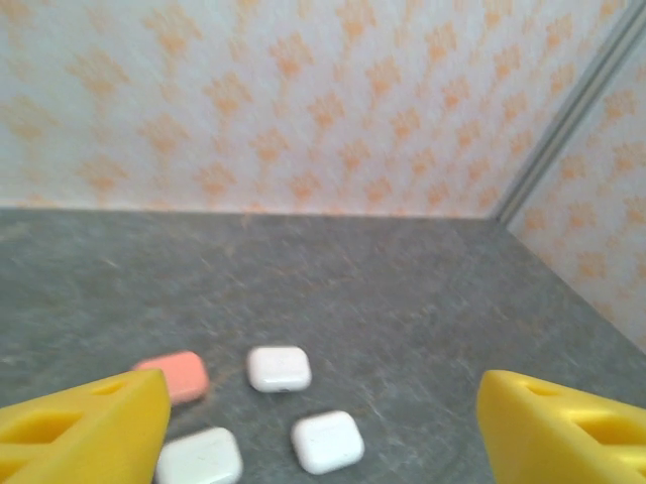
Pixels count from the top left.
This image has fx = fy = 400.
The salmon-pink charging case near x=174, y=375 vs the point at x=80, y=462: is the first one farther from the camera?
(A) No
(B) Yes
(B) Yes
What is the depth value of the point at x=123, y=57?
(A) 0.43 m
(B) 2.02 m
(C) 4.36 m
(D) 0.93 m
(A) 0.43 m
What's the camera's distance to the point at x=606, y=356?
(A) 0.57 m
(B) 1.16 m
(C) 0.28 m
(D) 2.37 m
(A) 0.57 m
